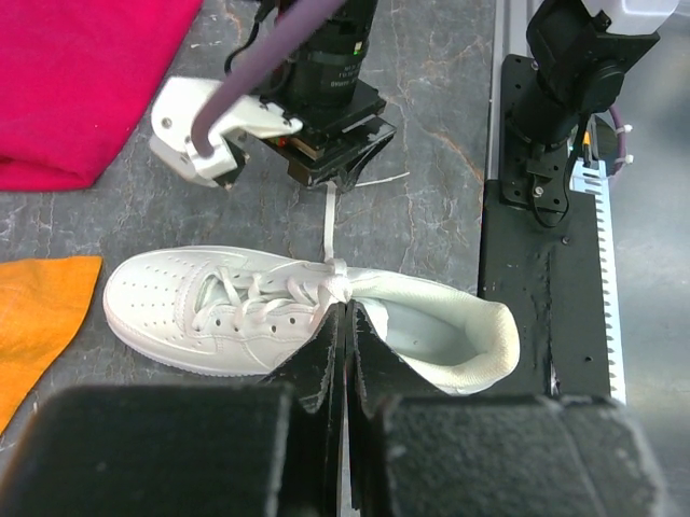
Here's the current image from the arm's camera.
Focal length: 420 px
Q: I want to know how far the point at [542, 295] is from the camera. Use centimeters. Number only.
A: 37.9
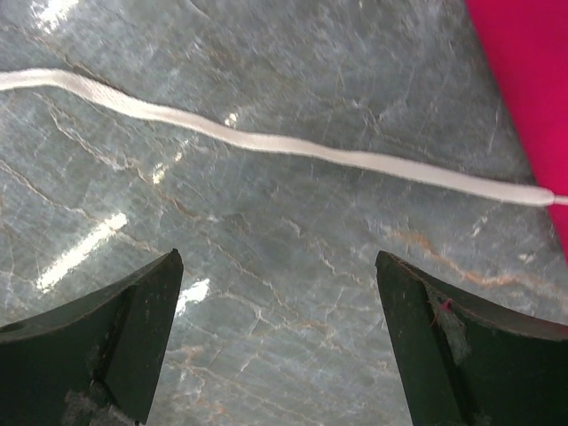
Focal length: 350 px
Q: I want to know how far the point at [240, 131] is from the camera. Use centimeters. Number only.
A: 15.7
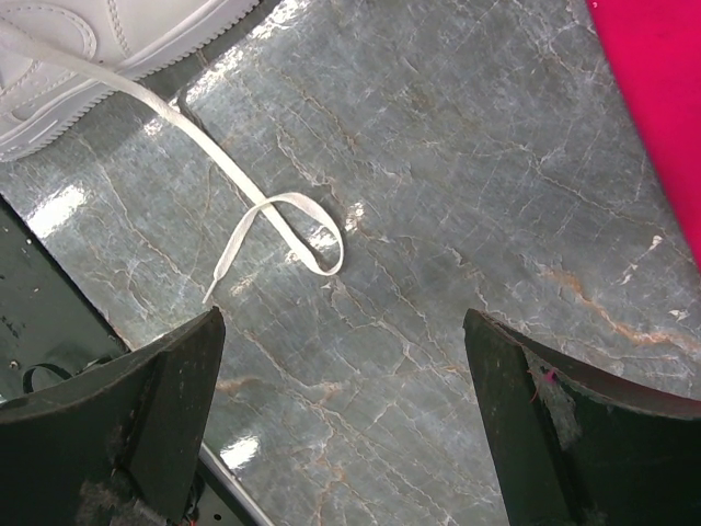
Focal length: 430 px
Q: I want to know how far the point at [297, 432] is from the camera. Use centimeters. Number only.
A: 30.5
